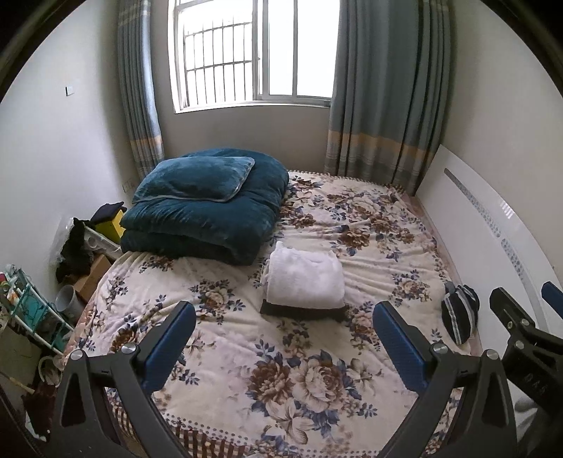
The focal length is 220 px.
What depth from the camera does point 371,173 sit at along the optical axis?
172.7cm

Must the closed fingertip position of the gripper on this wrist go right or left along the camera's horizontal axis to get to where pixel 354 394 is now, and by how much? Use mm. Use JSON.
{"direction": "right", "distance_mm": 261}

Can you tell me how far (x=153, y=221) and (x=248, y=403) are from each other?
0.964 m

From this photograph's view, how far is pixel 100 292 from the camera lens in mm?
856

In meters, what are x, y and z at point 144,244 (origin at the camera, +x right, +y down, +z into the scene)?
(-0.787, 0.016, 1.052)

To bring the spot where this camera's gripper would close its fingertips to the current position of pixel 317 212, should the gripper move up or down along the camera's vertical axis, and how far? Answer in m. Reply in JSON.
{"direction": "up", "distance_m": 0.209}

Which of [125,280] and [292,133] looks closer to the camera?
[125,280]

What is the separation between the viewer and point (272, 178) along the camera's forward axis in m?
1.266

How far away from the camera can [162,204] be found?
105.1cm

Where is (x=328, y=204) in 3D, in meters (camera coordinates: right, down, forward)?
(0.295, -0.242, 1.382)

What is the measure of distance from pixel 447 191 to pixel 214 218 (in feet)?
5.154

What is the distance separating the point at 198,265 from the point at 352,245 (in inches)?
31.81

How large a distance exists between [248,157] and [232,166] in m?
0.199

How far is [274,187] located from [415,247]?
0.912 m

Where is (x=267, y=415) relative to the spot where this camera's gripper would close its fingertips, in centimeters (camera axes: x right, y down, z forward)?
(-5.3, 55.7, 43.4)

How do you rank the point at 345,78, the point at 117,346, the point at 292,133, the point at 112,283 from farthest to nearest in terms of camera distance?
the point at 292,133 → the point at 345,78 → the point at 112,283 → the point at 117,346

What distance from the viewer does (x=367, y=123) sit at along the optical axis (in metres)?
1.464

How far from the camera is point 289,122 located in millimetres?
1678

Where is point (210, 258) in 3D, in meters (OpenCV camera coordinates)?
(-0.362, 0.085, 1.047)

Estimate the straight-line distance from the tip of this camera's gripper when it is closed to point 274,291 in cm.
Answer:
65.1

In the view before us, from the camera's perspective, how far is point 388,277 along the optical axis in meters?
0.995

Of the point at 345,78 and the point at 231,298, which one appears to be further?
the point at 345,78

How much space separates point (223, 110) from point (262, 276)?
1600 millimetres

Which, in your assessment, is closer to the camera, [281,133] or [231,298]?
[231,298]

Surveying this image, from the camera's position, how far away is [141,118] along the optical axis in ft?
5.064

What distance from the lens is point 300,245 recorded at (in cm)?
113.2

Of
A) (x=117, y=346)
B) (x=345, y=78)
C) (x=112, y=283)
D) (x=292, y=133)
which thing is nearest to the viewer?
(x=117, y=346)
